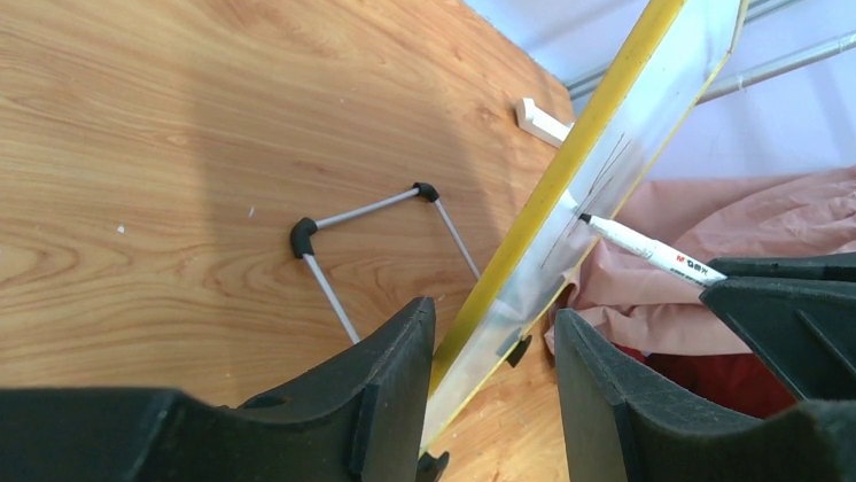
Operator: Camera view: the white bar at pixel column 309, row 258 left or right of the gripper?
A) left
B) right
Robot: A)
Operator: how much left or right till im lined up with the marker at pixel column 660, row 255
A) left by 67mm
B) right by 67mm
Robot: B)
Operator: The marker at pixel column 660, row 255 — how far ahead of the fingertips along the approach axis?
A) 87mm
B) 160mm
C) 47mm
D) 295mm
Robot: C)
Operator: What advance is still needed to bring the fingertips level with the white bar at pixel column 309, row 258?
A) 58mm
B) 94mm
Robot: B)
